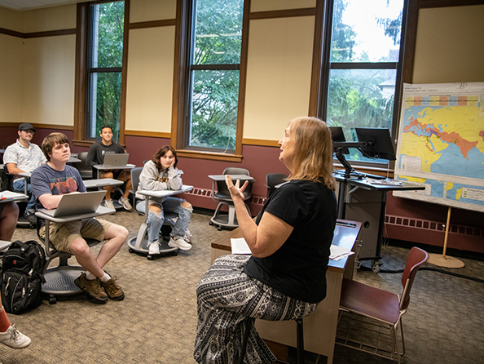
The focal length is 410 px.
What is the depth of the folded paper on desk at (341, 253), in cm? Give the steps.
Endpoints: (330, 246), (354, 253)
Actual span: about 14.1 cm
Span in pixels = sqrt((354 - 330)^2 + (253 - 246)^2) = 25 px
Distance = focal length * actual span / span in pixels = 410 * 14.1 / 25 = 231.2 cm
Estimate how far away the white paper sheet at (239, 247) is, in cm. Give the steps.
Endpoints: (231, 250), (250, 250)
Actual span: about 10.8 cm
Span in pixels = 250 - 231 = 19 px
Distance = focal length * actual span / span in pixels = 410 * 10.8 / 19 = 233.1 cm
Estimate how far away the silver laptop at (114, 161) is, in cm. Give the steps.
Endpoints: (103, 160), (128, 160)
Actual span: about 35.0 cm
Span in pixels = 128 - 103 = 25 px
Distance = focal length * actual span / span in pixels = 410 * 35.0 / 25 = 574.0 cm
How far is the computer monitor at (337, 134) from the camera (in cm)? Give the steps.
Endpoints: (328, 127), (345, 141)
Actual span: about 23.0 cm
Span in pixels = sqrt((345 - 328)^2 + (141 - 127)^2) = 22 px
Distance = focal length * actual span / span in pixels = 410 * 23.0 / 22 = 428.6 cm
